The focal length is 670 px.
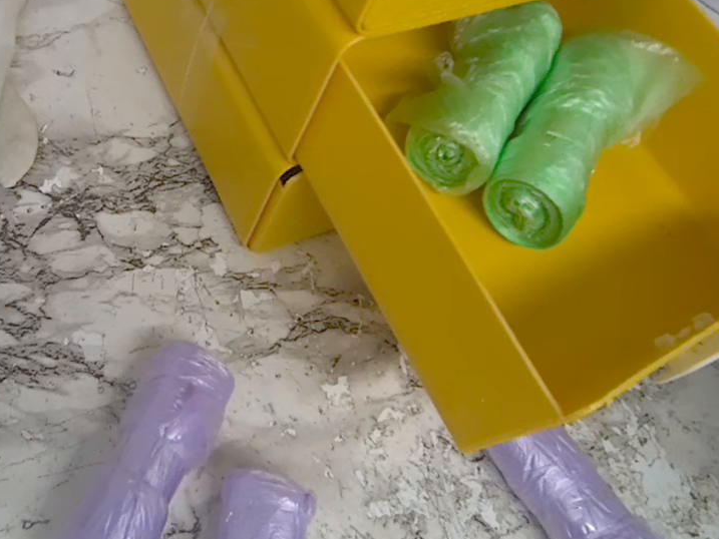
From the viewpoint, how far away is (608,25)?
382 mm

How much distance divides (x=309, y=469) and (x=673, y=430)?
20.1cm

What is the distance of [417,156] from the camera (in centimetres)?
31.6

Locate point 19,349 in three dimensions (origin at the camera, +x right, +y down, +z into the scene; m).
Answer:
(-0.158, 0.037, 0.294)

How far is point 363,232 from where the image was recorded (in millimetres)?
288

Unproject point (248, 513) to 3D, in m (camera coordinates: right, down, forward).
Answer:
(-0.047, 0.093, 0.283)

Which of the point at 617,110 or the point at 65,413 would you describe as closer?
the point at 65,413

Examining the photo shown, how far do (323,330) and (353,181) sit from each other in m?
0.107

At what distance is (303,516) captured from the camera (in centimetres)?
29.5

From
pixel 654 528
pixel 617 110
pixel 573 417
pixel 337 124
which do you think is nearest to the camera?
pixel 573 417

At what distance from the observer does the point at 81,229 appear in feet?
1.093

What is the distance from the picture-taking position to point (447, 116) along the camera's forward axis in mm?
297

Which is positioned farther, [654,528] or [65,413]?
[654,528]

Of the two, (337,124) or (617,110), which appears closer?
(337,124)

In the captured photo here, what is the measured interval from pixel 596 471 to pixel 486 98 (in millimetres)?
168

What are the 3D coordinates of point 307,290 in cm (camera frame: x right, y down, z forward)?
(-3.0, 1.0, 37.3)

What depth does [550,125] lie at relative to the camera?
12.63 inches

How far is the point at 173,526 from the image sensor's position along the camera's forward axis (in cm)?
29.4

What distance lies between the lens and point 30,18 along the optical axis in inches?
14.96

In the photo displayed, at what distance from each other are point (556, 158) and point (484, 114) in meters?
0.034

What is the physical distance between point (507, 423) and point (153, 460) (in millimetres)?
132

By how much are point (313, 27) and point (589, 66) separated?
141mm

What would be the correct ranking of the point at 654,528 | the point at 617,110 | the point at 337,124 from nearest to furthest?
the point at 337,124 < the point at 617,110 < the point at 654,528
